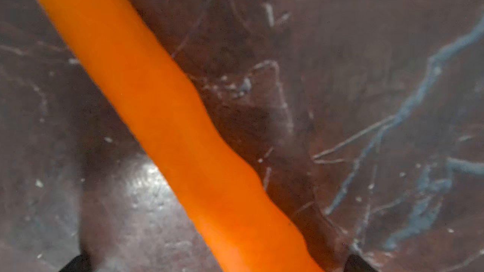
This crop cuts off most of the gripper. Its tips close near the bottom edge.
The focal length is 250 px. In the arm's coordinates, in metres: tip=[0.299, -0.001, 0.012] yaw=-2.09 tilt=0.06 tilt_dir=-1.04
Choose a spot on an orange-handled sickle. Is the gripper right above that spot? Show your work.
Orange-handled sickle: at (255, 242)
Going straight down, the gripper lands at: (217, 261)
Error right in the image ≈ 0.010 m
Error up in the image ≈ 0.029 m
Image right, in the arm's axes = (cos(yaw), sin(yaw)) = (cos(-2.09), sin(-2.09)) = (-0.496, -0.868)
Image up, in the arm's axes = (-sin(yaw), cos(yaw)) = (0.868, -0.496)
Move = error right * image right + error up * image up = 0.010 * (-0.496, -0.868) + 0.029 * (0.868, -0.496) = (0.020, -0.023) m
New position = tip + move = (0.299, -0.001) + (0.020, -0.023) = (0.319, -0.024) m
Distance to move = sqrt(0.020^2 + (-0.023)^2) = 0.030 m
Lined up (within 0.02 m)? 0.030 >= 0.02, so no
